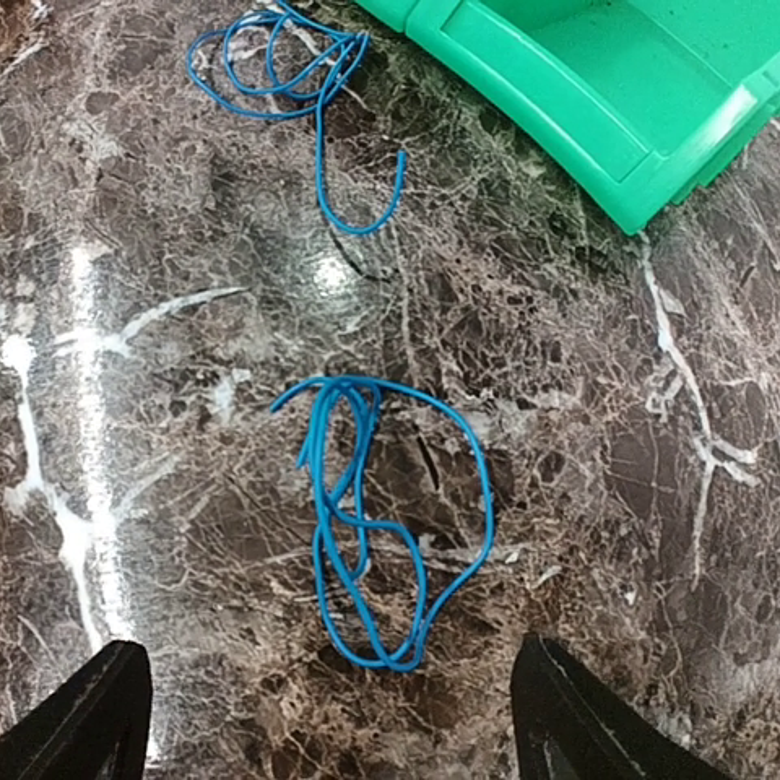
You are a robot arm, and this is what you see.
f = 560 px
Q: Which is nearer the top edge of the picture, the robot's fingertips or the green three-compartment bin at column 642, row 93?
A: The green three-compartment bin at column 642, row 93 is nearer the top of the picture than the robot's fingertips.
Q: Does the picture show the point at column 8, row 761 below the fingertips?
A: Yes.
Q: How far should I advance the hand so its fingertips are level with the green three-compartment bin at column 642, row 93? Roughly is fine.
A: Looks like 192 mm.
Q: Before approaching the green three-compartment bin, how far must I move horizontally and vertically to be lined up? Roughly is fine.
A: Shift it 150 mm right and 125 mm up.
